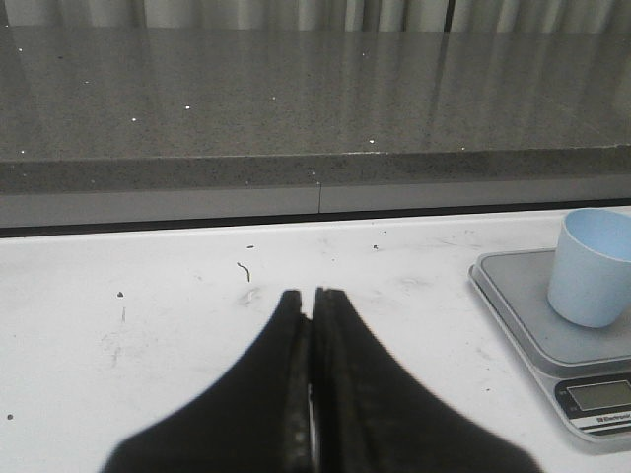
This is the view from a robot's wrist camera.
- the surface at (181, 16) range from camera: 104.8cm
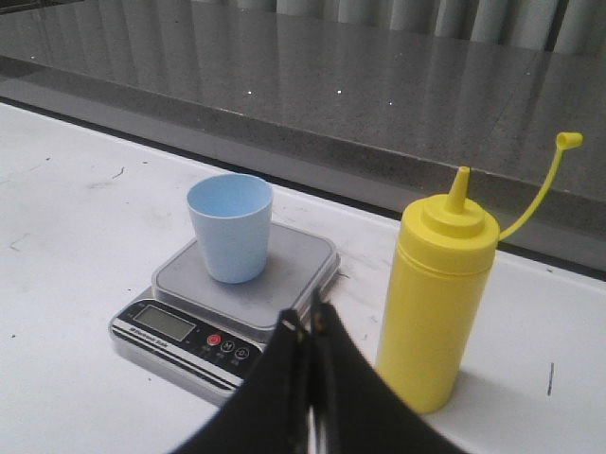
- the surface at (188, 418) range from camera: 36.0cm
